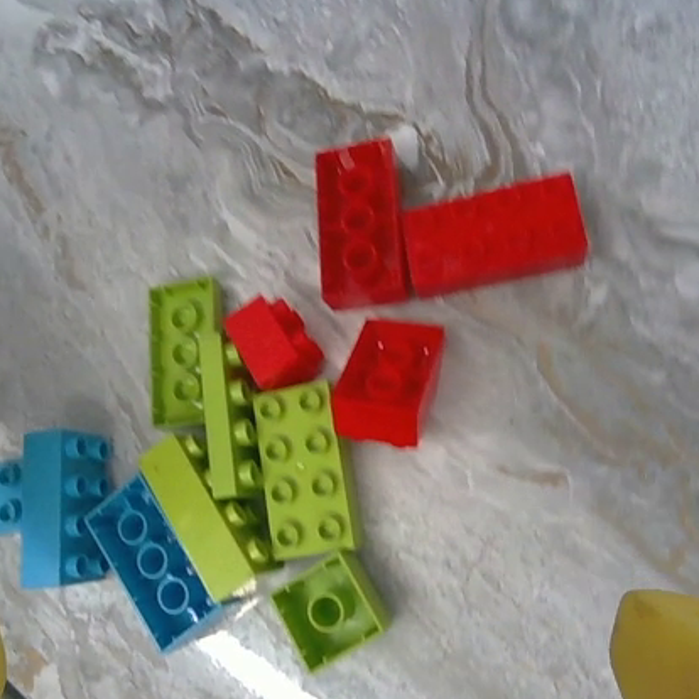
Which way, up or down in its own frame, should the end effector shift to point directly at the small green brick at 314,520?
Down
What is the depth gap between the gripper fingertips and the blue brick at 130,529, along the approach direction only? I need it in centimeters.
Approximately 14.6 centimeters
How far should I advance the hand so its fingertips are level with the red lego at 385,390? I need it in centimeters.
Approximately 14.4 centimeters
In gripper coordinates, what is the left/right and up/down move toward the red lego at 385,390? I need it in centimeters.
3.1 centimeters to the right / 3.3 centimeters down
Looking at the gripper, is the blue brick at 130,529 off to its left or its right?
Left
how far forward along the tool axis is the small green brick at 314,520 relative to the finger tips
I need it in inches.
Approximately 5.1 inches
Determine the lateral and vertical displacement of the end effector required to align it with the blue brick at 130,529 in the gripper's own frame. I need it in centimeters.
6.9 centimeters to the left / 9.7 centimeters down
